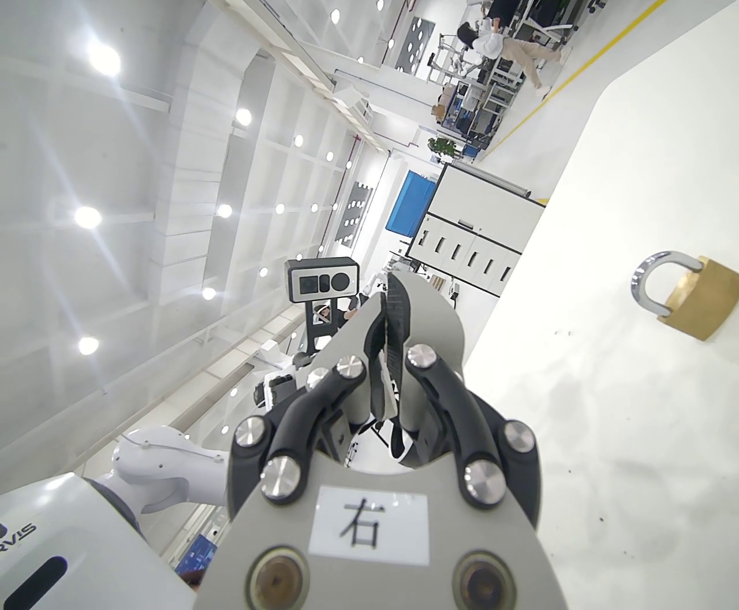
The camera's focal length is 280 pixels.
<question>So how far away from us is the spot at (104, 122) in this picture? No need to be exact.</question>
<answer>2.2 metres, roughly.</answer>
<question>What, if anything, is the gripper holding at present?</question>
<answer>The gripper does not appear to be holding anything.</answer>
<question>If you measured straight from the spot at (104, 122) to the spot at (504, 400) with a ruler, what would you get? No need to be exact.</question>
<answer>Roughly 3.5 metres in a straight line.</answer>
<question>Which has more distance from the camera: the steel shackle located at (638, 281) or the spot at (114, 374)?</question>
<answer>The spot at (114, 374) is further.</answer>
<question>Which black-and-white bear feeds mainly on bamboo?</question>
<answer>The giant panda</answer>
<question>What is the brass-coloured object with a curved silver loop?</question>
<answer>It is a padlock.</answer>
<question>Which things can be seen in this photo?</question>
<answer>In view are a padlock on a white surface, a robotic gripper, a white robot arm, cabinets, a person and ceiling lights.</answer>
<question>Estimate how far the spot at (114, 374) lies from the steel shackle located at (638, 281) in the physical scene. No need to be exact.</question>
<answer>Close to 4.7 metres.</answer>
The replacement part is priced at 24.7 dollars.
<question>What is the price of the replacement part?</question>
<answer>The replacement part is priced at 24.7 dollars.</answer>
